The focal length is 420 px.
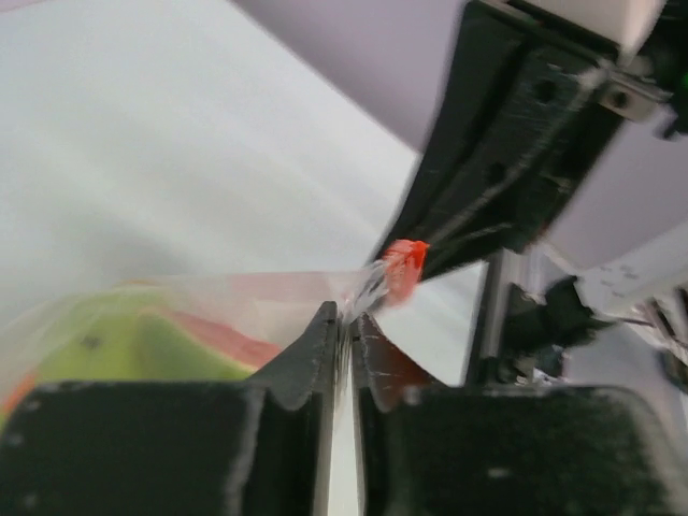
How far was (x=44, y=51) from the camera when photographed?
18.65 inches

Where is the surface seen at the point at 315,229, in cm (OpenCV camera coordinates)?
(-3.8, -3.3, 54.7)

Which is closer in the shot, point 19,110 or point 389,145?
point 19,110

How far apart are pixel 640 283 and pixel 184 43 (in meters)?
0.68

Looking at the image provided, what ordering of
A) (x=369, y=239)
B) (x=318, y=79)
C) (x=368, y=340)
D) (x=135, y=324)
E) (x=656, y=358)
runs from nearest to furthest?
(x=368, y=340) < (x=135, y=324) < (x=369, y=239) < (x=318, y=79) < (x=656, y=358)

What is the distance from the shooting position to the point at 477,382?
0.57m

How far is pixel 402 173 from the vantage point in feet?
2.35

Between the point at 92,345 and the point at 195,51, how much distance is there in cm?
44.9

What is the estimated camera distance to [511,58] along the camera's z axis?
146 millimetres

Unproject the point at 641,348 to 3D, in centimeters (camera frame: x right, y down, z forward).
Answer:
(59.8, 19.0, 83.5)

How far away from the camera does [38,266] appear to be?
35.6 centimetres

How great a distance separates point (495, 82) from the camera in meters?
0.15

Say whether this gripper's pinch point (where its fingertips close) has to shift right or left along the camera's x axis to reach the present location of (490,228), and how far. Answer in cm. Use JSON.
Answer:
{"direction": "right", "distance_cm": 6.9}

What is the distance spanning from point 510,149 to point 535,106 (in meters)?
0.02

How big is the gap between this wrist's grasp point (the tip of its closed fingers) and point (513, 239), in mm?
97

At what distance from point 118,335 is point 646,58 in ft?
1.30

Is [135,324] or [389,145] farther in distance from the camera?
[389,145]

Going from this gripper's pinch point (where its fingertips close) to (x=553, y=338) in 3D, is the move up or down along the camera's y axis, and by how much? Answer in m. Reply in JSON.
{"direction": "down", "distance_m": 0.100}

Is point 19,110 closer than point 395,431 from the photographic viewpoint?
No

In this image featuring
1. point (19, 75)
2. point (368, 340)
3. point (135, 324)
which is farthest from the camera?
point (19, 75)

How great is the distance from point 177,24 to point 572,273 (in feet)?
2.73

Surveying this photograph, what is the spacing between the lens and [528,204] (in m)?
0.19

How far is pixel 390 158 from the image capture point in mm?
720

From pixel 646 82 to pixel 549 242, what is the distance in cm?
78.2

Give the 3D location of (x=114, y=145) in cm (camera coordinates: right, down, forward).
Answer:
(-25.0, -11.9, 45.6)

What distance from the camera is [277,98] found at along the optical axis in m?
0.64

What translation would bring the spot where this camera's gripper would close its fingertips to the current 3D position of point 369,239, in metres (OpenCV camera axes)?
(0.036, -0.040, 0.441)
